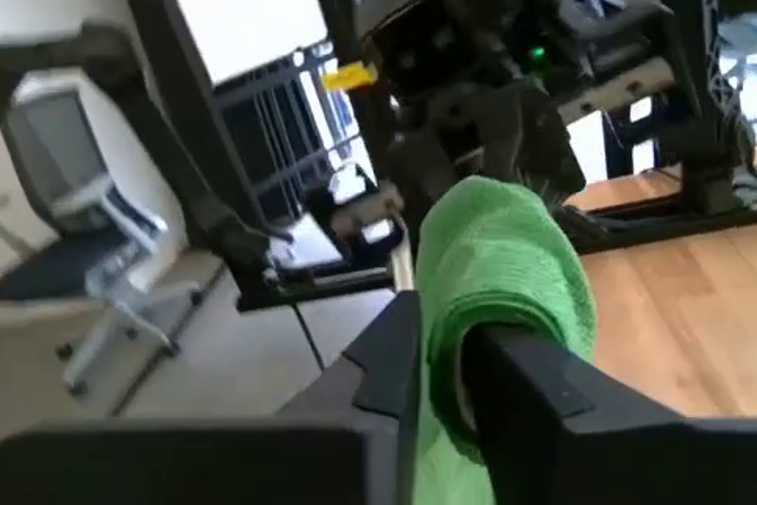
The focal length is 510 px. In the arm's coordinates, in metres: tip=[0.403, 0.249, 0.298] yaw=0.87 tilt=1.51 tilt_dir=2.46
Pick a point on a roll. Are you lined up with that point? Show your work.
Roll: at (502, 286)
Going straight down, the gripper lands at: (443, 312)
Gap right in the picture ≈ 0.013 m
Gap up in the picture ≈ -0.017 m (measured in the arm's xy plane; from this camera angle, the point appears above the landing spot)
Picture right, in the arm's axes = (cos(yaw), sin(yaw)) = (cos(0.87), sin(0.87)) = (0.645, 0.764)
Picture up, in the arm's axes = (-sin(yaw), cos(yaw)) = (-0.764, 0.645)
Move = gap right × picture right + gap up × picture up = 0.013 × (0.645, 0.764) + (-0.017) × (-0.764, 0.645) = (0.021, -0.001) m
Goal = tip + move = (0.403, 0.249) + (0.021, -0.001) = (0.424, 0.248) m
Distance to move = √(0.021² + (-0.001)²) = 0.021 m
Lined up (within 0.02 m)? 0.021 ≥ 0.02, so no
